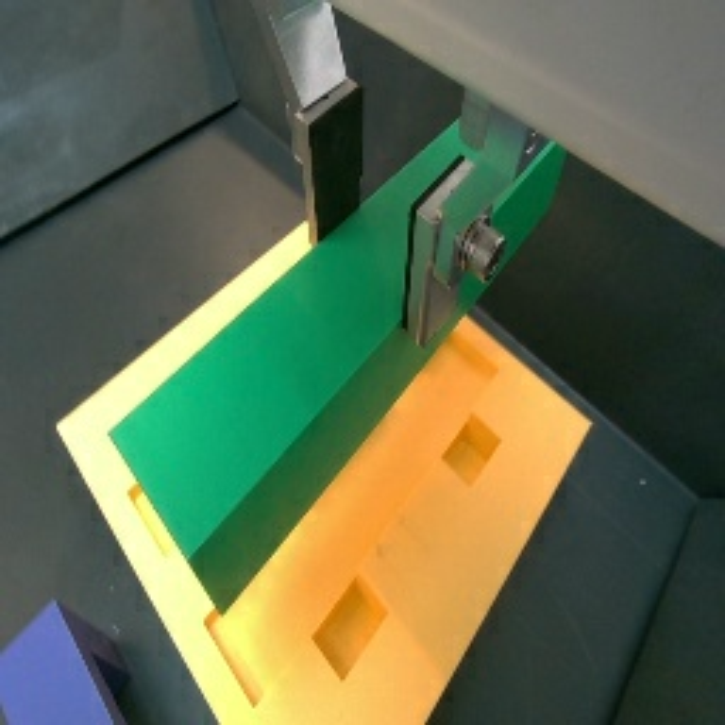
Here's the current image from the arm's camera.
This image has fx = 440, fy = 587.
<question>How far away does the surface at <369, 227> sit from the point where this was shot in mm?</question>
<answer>152 millimeters.</answer>
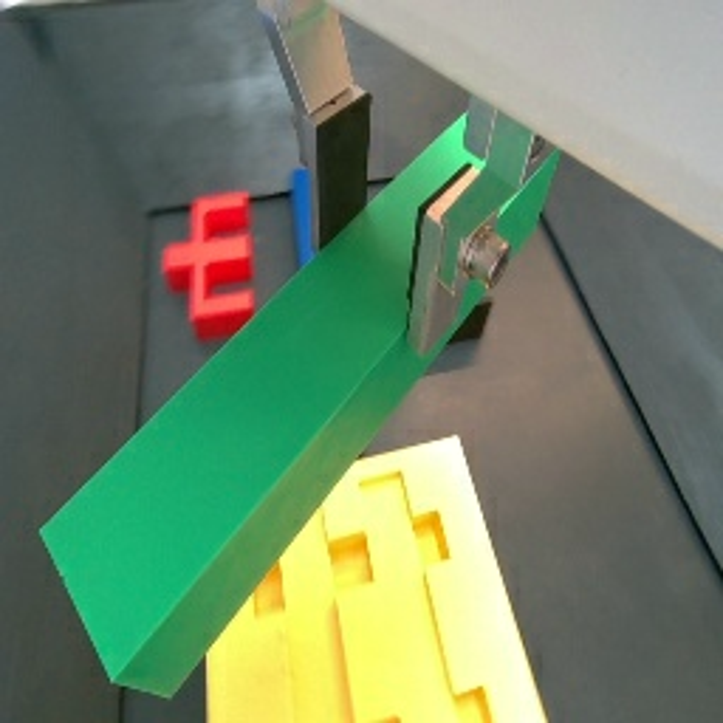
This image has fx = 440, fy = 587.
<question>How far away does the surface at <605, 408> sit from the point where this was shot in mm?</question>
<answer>491 millimeters.</answer>
